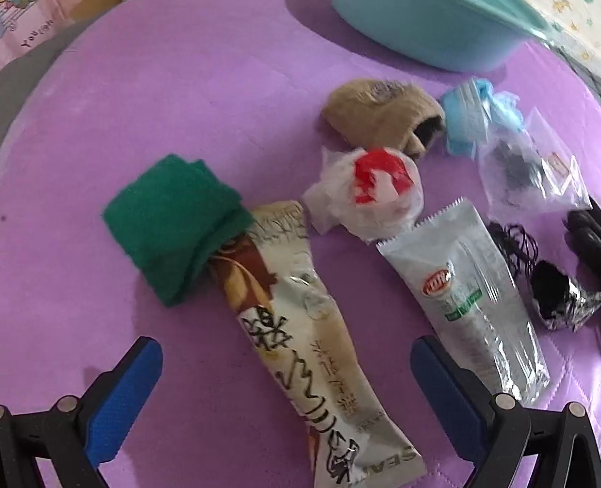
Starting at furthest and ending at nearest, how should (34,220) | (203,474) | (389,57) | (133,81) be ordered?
(389,57) → (133,81) → (34,220) → (203,474)

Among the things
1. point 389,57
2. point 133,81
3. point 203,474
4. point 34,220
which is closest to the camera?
point 203,474

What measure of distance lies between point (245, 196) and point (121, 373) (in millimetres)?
114

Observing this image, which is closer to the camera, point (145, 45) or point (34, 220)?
point (34, 220)

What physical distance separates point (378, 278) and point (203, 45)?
24.0 centimetres

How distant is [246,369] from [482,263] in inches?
5.24

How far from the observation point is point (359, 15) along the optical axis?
205mm

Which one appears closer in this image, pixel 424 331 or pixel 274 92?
pixel 424 331

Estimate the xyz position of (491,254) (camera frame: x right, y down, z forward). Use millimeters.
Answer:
(106, 5, 141)

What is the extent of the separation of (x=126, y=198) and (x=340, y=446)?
6.31 inches

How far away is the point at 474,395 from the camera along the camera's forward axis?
67 millimetres

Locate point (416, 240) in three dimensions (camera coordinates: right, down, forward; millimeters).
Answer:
(60, -2, 146)

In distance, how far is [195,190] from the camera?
142mm

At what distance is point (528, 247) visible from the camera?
0.543 feet

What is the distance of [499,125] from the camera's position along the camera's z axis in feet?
0.57

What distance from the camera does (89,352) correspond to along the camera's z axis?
12.3 cm

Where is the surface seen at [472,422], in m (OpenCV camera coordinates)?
(0.048, 0.048, 0.061)

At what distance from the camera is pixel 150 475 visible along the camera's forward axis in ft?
0.34

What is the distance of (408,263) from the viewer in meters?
0.14

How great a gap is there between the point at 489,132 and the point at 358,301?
0.525 ft

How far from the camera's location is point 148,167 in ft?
0.54

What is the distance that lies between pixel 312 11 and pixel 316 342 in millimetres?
317
